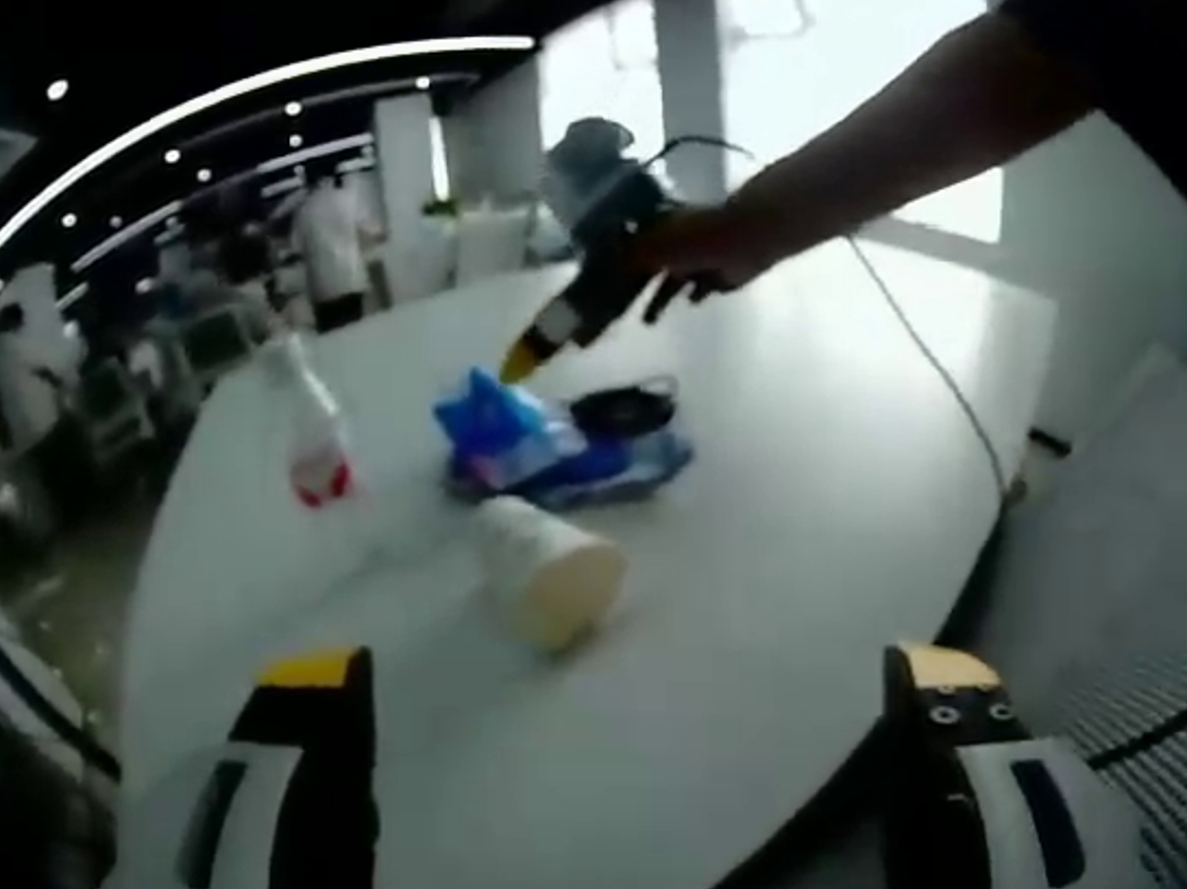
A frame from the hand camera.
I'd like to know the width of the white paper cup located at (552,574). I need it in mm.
roughly 82 mm

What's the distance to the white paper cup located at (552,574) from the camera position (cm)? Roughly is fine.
That's 23 cm.

